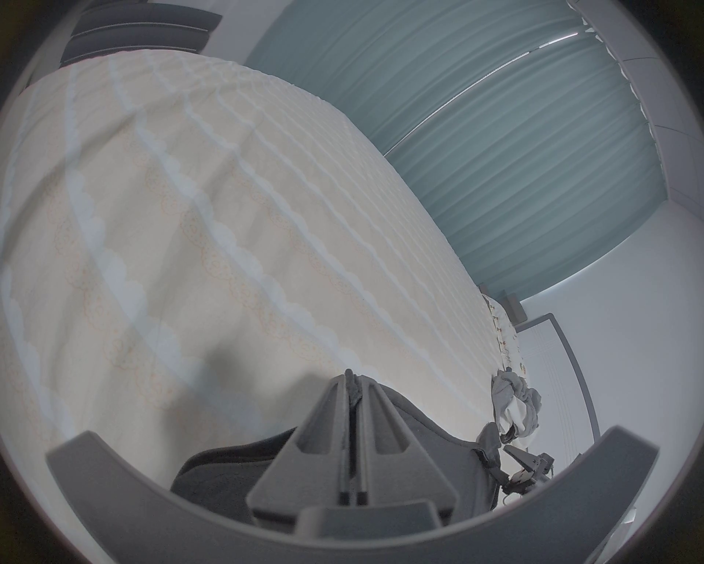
- How much greater is the camera distance to the surface at (484, 313) than to the surface at (285, 369) in centimetres? Leave out the unit.
= 79
- between the surface at (453, 411) and the surface at (308, 320) which is further from camera
= surface at (453, 411)
- Camera-to-surface at (412, 339) range in centimetres? Leave out the unit.
= 25
- When you look at this photo, can you tell me which of the two, the surface at (294, 172) or the surface at (488, 198), is positioned farther away from the camera that took it?
= surface at (488, 198)
- Calculate the distance from the surface at (308, 320) to the surface at (294, 172). I need it in centimetres. Leave out the unit.
= 20
- Now find how far the surface at (412, 339) is from the surface at (285, 369). I need it in centimetres. Leave out the unit.
= 18
